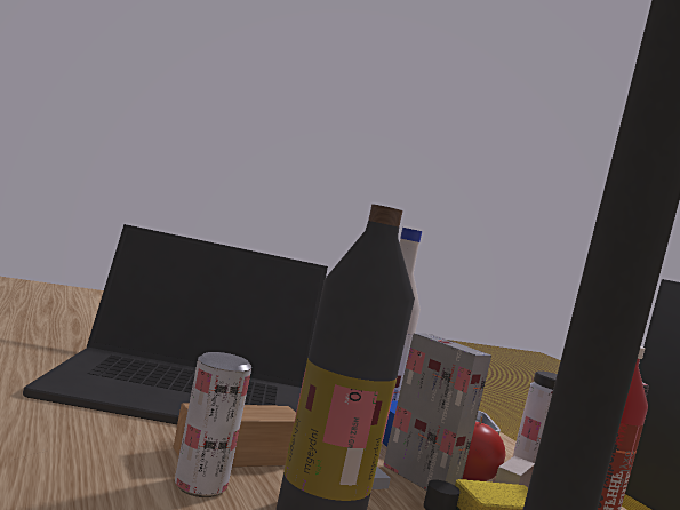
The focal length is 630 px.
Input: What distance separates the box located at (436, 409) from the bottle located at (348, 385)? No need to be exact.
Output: 217 millimeters.
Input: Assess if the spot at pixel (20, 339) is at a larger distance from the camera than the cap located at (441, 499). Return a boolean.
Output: True
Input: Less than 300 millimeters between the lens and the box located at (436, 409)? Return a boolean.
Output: False
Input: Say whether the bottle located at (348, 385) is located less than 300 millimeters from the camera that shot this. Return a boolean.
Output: False
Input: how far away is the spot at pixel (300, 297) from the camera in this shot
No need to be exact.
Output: 1069 millimeters.
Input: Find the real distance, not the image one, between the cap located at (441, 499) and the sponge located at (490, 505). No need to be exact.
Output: 52 millimeters.
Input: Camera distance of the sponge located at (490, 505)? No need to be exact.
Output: 644 millimeters.
